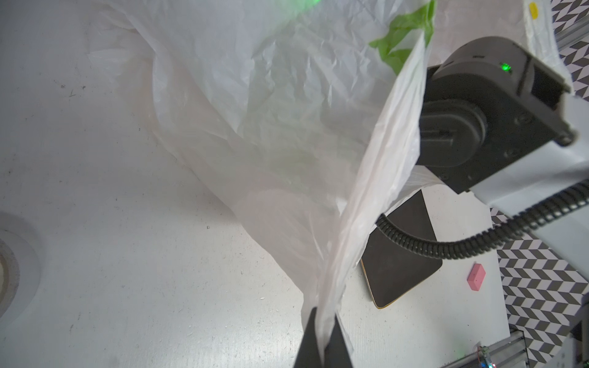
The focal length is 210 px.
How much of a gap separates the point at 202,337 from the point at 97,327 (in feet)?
0.308

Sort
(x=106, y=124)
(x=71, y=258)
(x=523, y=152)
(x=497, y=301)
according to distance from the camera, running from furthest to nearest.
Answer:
(x=497, y=301), (x=106, y=124), (x=71, y=258), (x=523, y=152)

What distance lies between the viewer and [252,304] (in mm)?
263

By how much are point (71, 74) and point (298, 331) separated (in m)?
0.380

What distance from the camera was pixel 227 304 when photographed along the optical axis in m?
0.249

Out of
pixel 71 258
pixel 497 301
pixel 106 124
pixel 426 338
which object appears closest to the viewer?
pixel 71 258

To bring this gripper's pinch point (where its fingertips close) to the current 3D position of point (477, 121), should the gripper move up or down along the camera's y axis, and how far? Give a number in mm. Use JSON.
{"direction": "up", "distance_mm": 89}

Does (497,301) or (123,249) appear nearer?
(123,249)

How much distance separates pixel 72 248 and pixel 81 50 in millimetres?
197

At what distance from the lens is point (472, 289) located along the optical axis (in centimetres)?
50.8

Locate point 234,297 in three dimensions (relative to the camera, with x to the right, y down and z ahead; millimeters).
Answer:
(-96, 115, 255)

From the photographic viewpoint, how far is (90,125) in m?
0.218

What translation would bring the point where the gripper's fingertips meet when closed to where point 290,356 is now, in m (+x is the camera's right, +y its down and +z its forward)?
(-0.029, 0.145, 0.180)

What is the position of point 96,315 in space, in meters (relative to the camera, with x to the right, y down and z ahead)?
(-0.206, 0.103, 0.196)

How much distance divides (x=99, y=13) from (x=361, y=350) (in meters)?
0.532

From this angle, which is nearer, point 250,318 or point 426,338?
point 250,318

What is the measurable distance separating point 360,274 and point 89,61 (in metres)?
0.432

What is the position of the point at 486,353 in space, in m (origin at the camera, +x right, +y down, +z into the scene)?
(0.401, 0.336, 0.476)

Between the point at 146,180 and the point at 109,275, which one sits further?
the point at 146,180

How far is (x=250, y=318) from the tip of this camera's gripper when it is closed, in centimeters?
20.3

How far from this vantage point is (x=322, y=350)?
67mm

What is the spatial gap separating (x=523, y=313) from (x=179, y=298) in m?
0.896

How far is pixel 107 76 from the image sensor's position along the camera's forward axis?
232 millimetres

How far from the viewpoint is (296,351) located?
0.278m

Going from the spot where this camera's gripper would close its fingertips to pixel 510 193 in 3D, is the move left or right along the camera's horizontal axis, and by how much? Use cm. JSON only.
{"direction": "right", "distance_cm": 11.4}

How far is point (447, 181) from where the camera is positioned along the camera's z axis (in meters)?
0.134

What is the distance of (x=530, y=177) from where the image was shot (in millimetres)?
110
